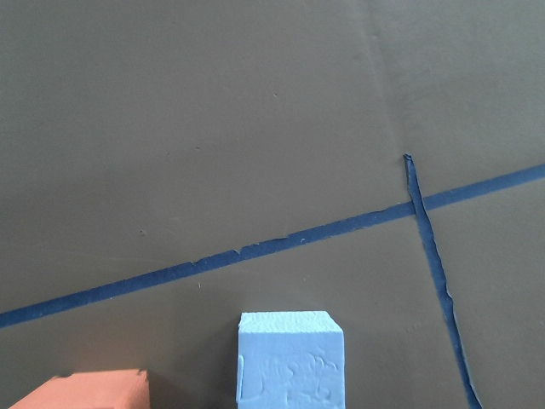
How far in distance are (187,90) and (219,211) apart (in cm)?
9.0

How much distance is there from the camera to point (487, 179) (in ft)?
0.953

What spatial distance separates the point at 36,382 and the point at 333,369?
0.204 metres

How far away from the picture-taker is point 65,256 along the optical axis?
0.275 m

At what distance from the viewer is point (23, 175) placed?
276 mm

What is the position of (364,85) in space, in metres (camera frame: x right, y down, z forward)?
(0.067, -0.089, 0.290)

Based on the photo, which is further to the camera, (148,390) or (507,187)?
(507,187)

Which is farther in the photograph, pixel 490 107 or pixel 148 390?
pixel 490 107

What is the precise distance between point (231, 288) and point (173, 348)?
57 millimetres

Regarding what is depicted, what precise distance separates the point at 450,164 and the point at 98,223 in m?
0.256

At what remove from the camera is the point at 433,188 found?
0.946ft

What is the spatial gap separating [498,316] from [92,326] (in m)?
0.288

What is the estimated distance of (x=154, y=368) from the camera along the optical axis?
0.896 feet

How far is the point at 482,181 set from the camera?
0.952 feet

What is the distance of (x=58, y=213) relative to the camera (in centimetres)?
27.6

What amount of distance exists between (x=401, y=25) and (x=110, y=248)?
26.5 centimetres

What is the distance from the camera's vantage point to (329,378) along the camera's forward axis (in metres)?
0.220

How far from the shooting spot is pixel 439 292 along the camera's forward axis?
0.285 meters

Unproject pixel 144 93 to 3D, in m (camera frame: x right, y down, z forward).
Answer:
(-0.092, -0.081, 0.283)

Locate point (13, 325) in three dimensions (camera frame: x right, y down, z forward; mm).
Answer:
(-179, 82, 271)
